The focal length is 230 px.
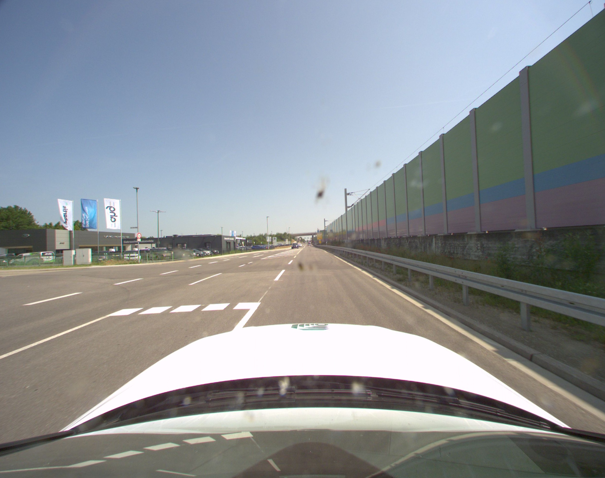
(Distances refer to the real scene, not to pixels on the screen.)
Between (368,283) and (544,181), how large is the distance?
5503 millimetres

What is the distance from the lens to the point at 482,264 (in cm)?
671

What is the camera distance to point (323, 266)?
1275cm

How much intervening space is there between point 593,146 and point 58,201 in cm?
4177

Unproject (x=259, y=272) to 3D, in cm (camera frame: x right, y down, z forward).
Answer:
(-226, 167, 1085)

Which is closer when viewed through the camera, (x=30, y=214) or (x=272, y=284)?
(x=272, y=284)

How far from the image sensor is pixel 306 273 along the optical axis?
9913 millimetres

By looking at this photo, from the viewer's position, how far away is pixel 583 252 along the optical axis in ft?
16.1

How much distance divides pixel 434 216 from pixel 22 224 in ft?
360

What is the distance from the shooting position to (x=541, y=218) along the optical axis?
625 cm

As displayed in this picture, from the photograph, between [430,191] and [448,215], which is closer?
[448,215]

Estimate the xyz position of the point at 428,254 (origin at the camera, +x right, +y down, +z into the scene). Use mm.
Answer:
(5042, 684, 9365)

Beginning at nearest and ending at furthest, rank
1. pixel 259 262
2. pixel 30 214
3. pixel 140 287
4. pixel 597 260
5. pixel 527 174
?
pixel 597 260
pixel 527 174
pixel 140 287
pixel 259 262
pixel 30 214

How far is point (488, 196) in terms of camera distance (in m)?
8.00

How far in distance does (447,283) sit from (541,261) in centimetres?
219

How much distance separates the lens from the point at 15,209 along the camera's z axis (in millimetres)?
74258

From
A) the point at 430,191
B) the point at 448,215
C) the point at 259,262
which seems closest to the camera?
the point at 448,215

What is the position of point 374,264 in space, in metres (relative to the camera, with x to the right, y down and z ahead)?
(3.84, 1.51, 12.73)

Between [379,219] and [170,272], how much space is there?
16.6m

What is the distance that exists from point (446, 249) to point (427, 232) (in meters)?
2.24

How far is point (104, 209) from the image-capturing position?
88.5ft

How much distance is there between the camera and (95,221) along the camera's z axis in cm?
2797

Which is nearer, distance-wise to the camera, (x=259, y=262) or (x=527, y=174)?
(x=527, y=174)
